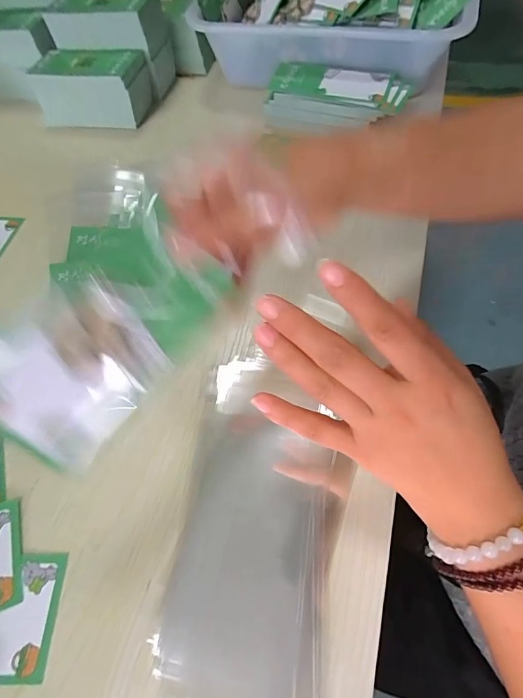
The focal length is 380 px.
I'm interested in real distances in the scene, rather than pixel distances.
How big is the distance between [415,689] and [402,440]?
1.227 feet

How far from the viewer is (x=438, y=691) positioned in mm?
382

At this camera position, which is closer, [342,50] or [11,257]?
[11,257]

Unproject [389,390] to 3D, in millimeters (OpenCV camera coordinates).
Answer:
(63, 20, 184)

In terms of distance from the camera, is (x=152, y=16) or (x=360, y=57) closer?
(x=360, y=57)

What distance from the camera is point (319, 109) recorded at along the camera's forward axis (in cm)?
42.6

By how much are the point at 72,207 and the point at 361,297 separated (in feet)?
0.903

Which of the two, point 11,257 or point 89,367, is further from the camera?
point 11,257

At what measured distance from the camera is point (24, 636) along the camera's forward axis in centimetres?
22.5

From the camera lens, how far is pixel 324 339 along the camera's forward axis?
18.3cm

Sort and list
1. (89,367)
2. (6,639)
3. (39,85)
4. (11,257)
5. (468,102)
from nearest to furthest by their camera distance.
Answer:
(89,367) < (6,639) < (11,257) < (39,85) < (468,102)

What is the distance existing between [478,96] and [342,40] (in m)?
1.801

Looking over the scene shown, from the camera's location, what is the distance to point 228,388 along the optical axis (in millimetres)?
285

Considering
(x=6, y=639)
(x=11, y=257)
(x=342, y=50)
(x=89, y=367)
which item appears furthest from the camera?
(x=342, y=50)

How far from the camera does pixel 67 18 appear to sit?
449mm

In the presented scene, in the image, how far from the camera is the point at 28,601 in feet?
0.764

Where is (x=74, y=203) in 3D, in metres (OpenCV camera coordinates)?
(-0.159, -0.124, 0.321)

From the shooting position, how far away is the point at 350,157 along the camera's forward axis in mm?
192

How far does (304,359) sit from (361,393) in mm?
33

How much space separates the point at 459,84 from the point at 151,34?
5.842ft

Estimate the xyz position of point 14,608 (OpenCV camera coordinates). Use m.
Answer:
(-0.152, 0.160, 0.231)

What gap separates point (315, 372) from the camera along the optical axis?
0.190 metres

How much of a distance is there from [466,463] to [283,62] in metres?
0.486
